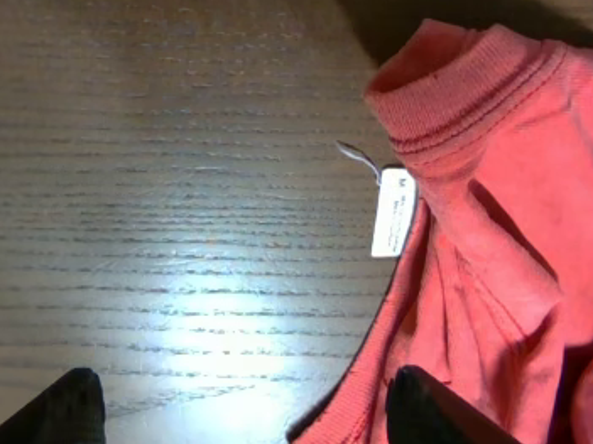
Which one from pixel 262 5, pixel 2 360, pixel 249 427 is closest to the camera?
pixel 262 5

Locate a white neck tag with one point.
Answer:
[394, 213]

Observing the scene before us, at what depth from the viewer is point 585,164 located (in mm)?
163

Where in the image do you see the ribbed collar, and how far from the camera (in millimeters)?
[445,83], 132 millimeters

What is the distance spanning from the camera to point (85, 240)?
17.5 cm

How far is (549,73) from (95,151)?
12.9 centimetres

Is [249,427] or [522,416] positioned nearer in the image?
[522,416]

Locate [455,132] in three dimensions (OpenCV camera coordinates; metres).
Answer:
(0.037, -0.021, 0.132)

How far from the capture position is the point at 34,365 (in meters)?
0.187

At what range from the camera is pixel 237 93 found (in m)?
0.167

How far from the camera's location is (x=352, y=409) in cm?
21.3

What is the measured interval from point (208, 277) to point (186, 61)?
0.072 metres

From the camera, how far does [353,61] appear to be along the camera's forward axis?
0.558 feet

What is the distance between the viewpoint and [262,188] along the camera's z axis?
0.588ft

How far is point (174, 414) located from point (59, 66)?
0.130m

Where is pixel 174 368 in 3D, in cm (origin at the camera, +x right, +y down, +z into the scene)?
(-4.4, 5.3, 19.7)

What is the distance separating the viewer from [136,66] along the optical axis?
0.520 ft

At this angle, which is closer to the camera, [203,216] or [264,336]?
[203,216]

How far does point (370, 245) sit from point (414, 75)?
0.237ft
